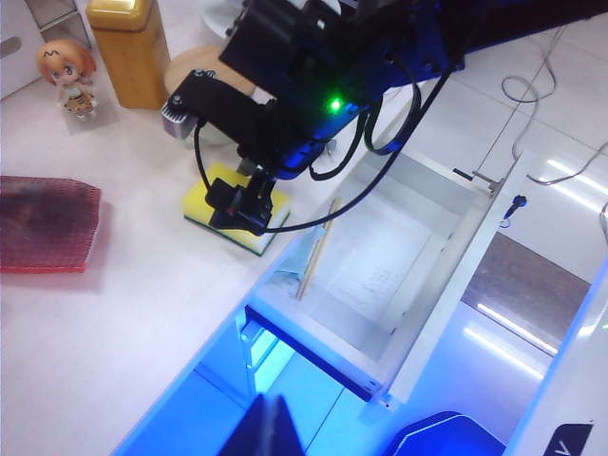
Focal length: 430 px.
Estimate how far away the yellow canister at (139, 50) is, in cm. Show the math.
Real span ≈ 8.2 cm
Endpoints: (103, 59), (167, 44)
Span in the image = √((167 - 103)² + (59 - 44)²) = 66 px
Distance from the camera = focal length × real span / span in the image = 430 × 8.2 / 66 = 53.4 cm
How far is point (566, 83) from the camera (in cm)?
193.1
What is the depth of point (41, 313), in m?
0.423
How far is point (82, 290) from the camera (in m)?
0.439
